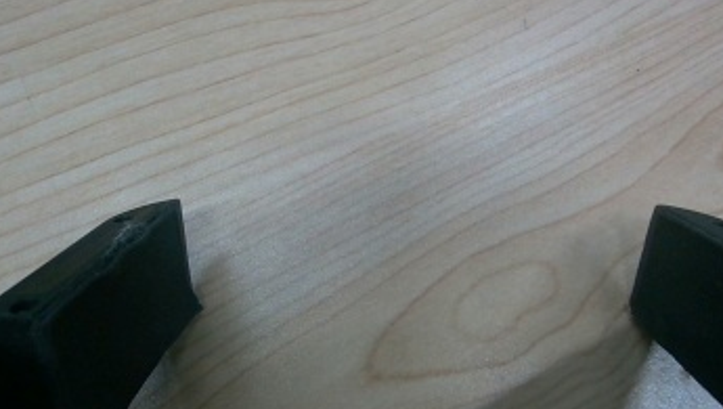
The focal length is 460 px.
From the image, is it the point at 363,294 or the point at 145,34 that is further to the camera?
the point at 145,34

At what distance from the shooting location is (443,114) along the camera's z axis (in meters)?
0.116

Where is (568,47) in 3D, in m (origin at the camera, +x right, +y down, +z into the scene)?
(0.057, -0.043, 0.124)

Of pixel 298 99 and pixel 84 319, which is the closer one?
pixel 84 319

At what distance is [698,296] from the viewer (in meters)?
0.070

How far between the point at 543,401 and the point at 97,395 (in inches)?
3.02

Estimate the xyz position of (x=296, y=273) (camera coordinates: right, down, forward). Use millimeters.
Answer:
(-14, 15, 99)

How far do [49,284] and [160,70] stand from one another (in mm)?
80

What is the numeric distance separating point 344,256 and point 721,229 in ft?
0.223

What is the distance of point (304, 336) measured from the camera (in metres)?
0.093

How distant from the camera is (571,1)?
5.18 inches

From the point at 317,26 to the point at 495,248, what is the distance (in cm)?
7.8

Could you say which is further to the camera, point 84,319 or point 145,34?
point 145,34

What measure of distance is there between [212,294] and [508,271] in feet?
0.209

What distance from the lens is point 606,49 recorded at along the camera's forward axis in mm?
124

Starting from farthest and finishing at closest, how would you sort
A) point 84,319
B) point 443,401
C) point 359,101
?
point 359,101, point 443,401, point 84,319

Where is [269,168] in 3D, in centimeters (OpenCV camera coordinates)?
(-2.2, -0.9, 11.0)

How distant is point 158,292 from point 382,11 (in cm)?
9.8

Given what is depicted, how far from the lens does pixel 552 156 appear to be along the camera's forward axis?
11.0cm

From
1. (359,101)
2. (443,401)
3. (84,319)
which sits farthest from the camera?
(359,101)

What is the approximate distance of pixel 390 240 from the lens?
4.00 inches

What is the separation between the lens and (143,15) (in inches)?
5.16

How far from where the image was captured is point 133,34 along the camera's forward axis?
0.420 feet
